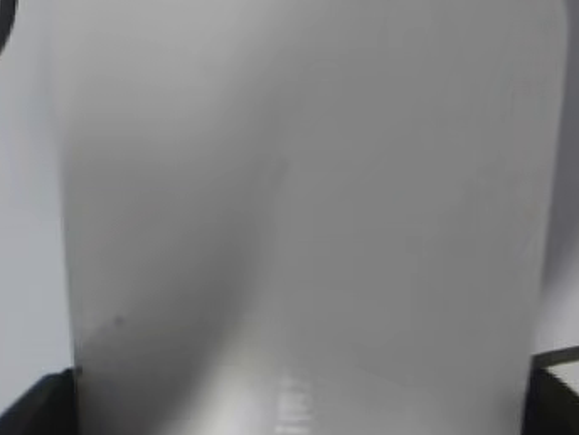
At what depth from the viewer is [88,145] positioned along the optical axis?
0.103 metres

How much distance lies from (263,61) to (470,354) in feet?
0.148

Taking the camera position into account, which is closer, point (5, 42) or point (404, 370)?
point (404, 370)

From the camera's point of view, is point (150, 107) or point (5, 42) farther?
point (5, 42)

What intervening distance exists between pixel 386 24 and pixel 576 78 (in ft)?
0.197

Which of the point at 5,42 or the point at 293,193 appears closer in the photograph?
the point at 293,193

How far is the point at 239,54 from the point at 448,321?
4.2 cm

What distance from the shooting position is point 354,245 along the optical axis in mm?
102

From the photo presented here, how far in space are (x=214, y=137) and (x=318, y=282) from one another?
22 millimetres

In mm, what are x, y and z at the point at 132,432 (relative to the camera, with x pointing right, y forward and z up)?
(-21, 111, -29)

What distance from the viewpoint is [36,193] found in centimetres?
16.4

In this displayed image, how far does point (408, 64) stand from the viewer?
97mm

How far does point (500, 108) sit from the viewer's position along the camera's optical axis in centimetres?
9.8

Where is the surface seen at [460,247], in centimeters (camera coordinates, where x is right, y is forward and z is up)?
(2.1, 10.2, -0.4)

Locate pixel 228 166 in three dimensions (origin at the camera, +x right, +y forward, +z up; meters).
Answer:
(-0.008, 0.101, 0.006)

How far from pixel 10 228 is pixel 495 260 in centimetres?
10.5

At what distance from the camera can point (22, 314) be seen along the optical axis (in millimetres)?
173

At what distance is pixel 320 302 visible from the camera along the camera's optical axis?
0.104 meters

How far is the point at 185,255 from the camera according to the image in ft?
0.342

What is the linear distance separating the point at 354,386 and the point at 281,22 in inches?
1.83

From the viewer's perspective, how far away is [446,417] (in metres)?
0.108
